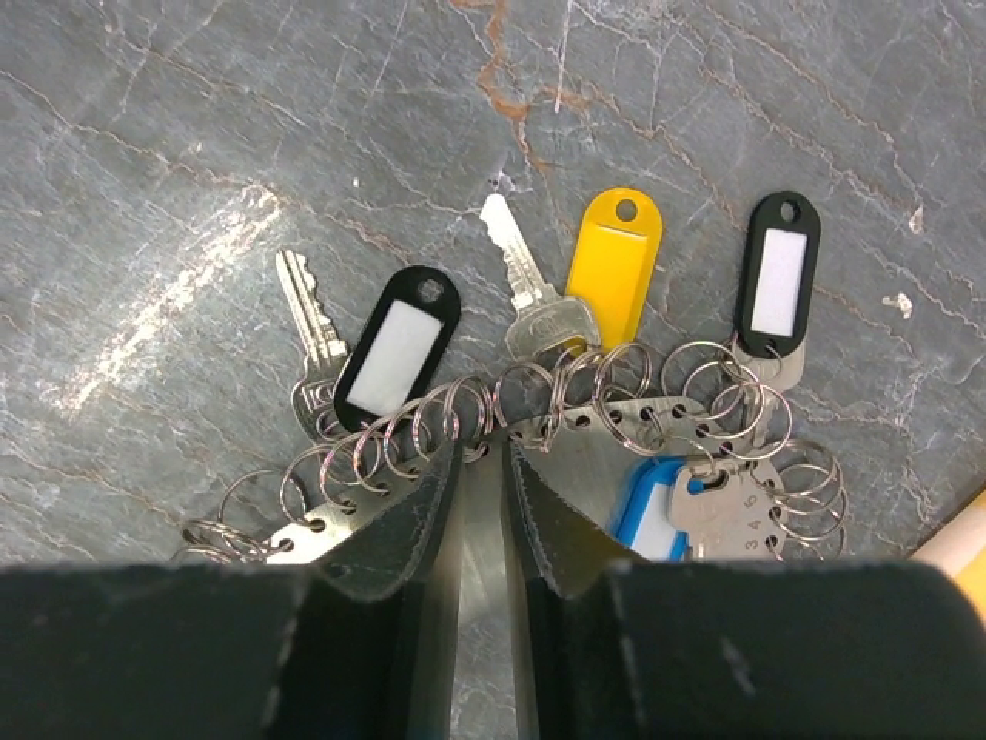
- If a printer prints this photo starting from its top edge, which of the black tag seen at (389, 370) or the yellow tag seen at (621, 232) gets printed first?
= the yellow tag
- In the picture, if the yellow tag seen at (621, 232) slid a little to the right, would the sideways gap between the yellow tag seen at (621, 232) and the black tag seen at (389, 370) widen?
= yes
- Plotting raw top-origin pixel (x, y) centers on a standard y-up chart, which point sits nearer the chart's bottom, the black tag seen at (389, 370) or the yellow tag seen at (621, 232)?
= the yellow tag
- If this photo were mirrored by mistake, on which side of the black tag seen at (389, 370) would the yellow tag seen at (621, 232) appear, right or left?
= left
